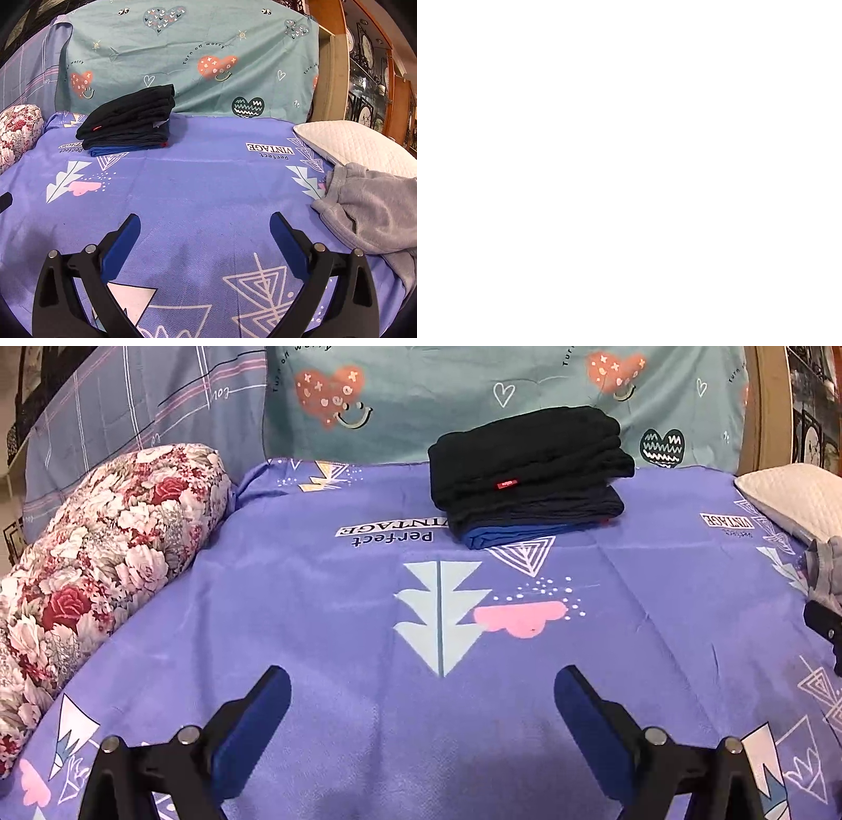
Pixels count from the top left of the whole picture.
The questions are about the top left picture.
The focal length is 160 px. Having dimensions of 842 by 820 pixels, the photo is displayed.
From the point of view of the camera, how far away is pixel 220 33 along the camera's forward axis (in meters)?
0.458

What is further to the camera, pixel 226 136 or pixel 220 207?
pixel 226 136

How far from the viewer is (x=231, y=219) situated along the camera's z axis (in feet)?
0.794

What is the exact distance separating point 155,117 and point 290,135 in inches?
18.90

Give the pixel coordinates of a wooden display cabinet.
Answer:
(369, 78)

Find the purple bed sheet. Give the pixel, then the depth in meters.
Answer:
[197,187], 0.303 meters

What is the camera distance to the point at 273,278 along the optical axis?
152mm

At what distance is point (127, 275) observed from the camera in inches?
5.53

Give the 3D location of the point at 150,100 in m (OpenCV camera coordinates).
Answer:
(-0.137, -0.171, 0.352)

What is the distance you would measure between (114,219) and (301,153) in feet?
1.789

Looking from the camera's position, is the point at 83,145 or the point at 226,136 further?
the point at 226,136

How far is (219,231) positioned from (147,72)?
0.595 m

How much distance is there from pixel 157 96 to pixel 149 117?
0.059 metres

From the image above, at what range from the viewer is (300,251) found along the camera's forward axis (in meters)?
0.065

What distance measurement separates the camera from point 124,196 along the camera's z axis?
0.260 metres

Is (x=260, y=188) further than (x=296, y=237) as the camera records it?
Yes

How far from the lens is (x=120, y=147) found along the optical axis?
0.365 m

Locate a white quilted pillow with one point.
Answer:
[357, 146]

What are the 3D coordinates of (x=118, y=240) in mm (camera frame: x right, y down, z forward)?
(-49, 40, 74)

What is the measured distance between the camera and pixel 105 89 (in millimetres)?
512
